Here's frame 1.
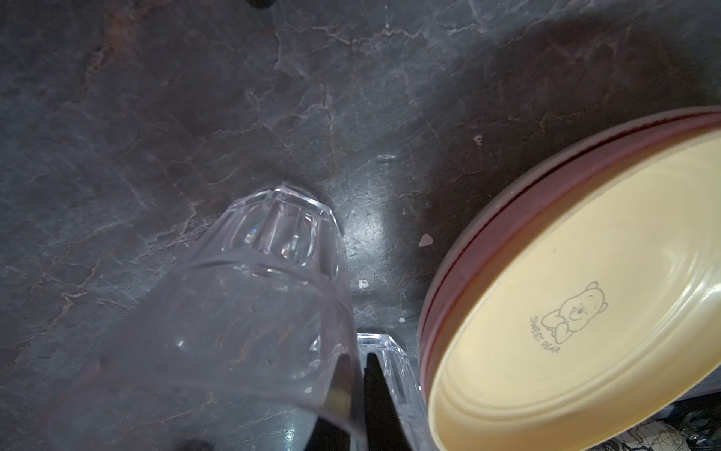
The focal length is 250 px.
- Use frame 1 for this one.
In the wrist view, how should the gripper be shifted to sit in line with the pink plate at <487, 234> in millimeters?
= right 51 / up 40
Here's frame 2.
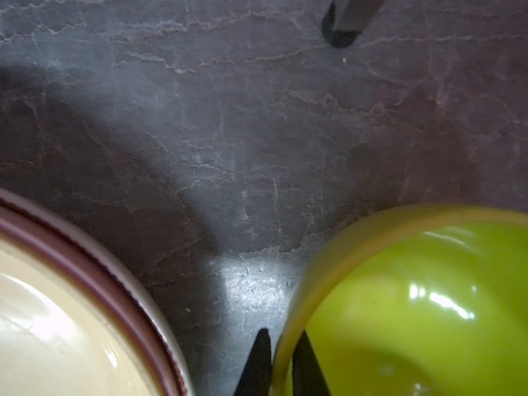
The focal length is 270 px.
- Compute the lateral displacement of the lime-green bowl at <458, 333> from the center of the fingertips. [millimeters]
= right 79
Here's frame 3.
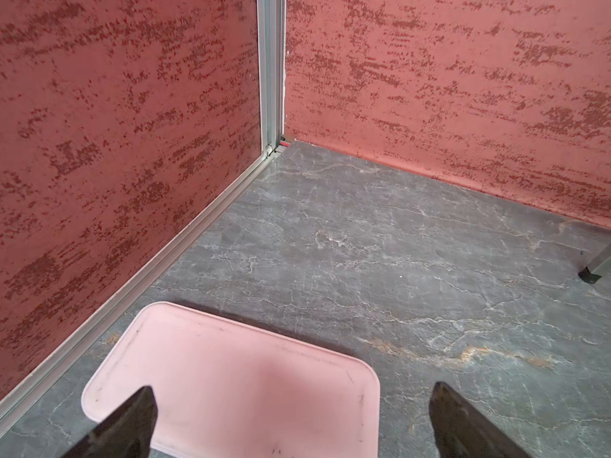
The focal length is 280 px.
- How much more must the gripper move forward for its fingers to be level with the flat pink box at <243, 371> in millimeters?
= 82
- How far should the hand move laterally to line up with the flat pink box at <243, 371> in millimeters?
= left 34
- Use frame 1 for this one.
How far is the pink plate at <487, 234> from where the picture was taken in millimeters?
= 98
